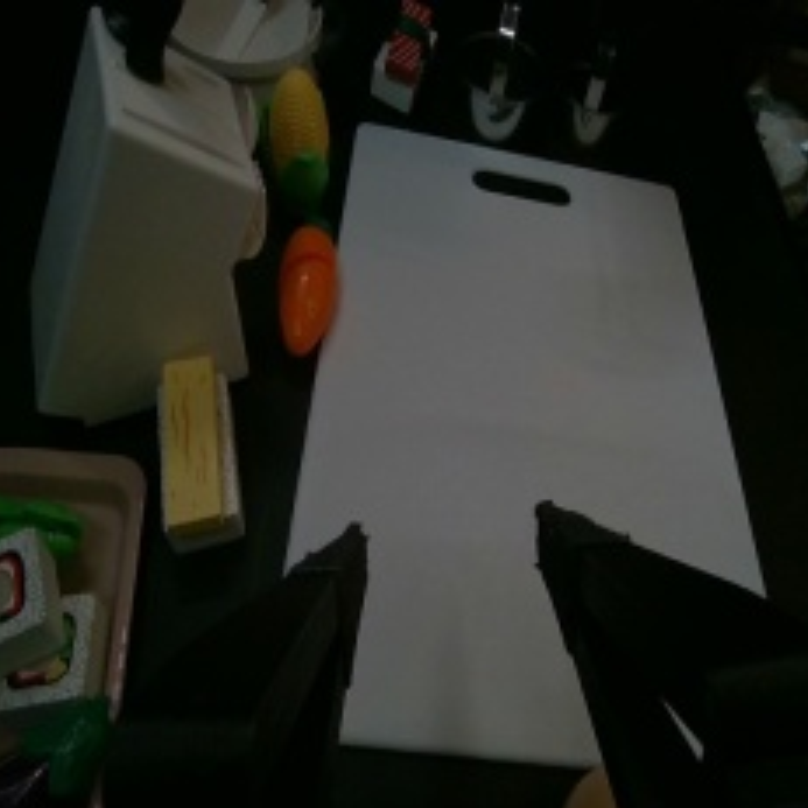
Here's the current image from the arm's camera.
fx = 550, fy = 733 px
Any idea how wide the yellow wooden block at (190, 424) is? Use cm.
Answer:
2.8 cm
